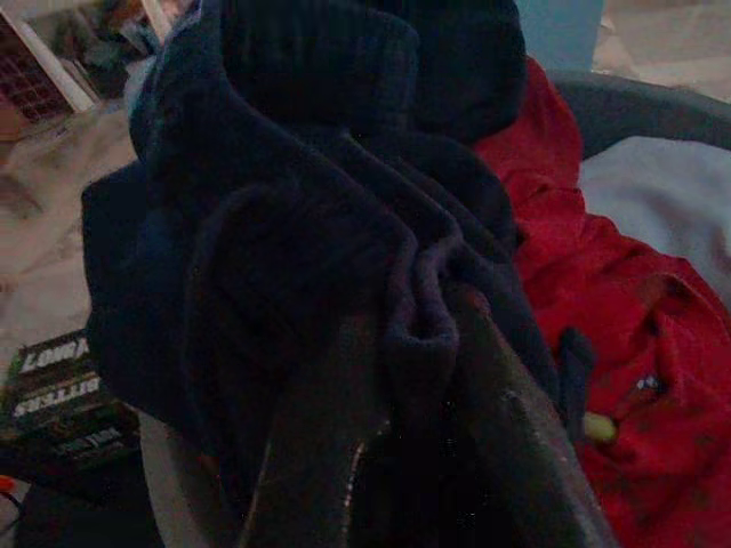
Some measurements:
Camera-to-point at column 674, row 136 range?
A: 363 mm
B: 258 mm
B: 258 mm
I want to know how far the point at column 481, row 72 is from the point at column 273, row 154.
A: 173 mm
B: 108 mm
C: 277 mm
D: 68 mm
A: 173 mm
How far into the scene is the point at column 597, row 179, counting from the camera?
A: 254 mm
B: 121 mm
A: 254 mm
